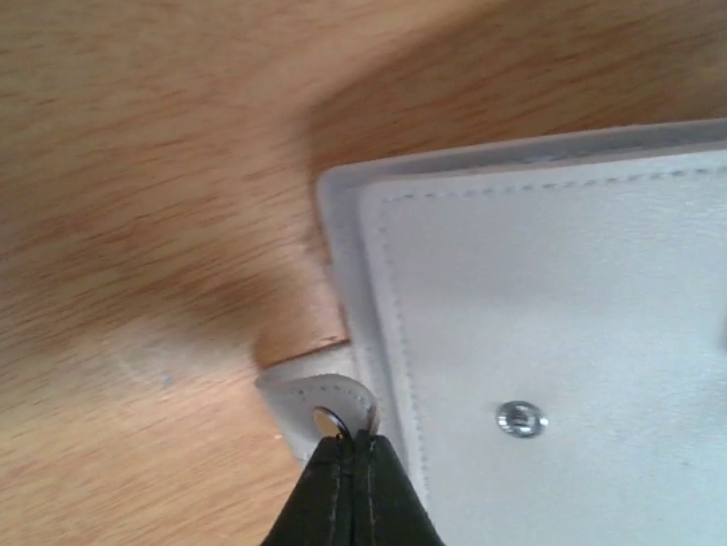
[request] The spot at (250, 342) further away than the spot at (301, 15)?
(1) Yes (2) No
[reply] 1
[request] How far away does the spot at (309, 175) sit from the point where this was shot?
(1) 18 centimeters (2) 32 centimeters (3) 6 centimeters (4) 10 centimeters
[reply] 4
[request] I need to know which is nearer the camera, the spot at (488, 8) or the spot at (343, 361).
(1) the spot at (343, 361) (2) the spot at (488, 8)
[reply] 2
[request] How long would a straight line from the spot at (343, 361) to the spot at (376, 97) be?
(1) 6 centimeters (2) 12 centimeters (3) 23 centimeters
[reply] 1
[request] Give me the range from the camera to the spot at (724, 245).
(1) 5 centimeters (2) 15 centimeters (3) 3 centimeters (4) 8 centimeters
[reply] 4
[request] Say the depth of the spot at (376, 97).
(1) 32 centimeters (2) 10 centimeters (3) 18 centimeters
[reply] 2
